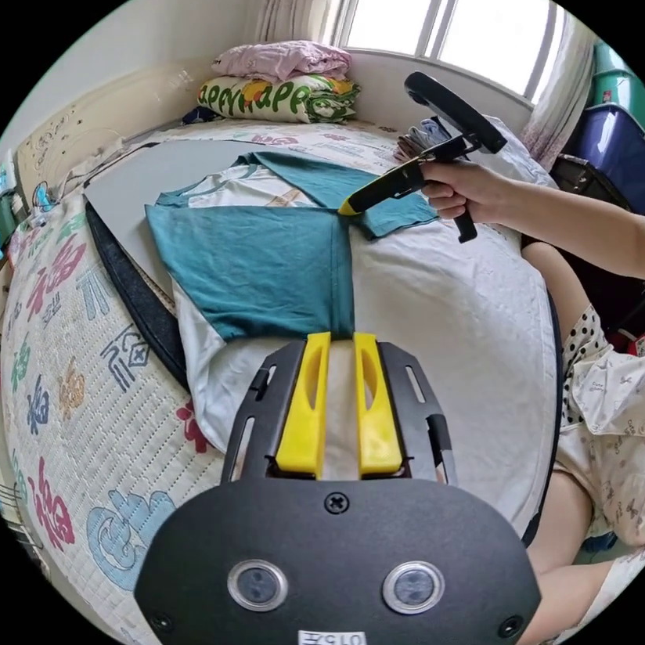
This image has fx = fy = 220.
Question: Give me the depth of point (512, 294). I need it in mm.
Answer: 393 mm.

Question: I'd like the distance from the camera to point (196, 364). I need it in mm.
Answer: 263 mm.

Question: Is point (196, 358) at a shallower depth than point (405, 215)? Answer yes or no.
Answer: Yes.

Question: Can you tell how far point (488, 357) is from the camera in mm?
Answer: 305 mm.

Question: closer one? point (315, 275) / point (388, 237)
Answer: Point (315, 275).

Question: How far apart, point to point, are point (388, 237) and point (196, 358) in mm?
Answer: 415 mm.

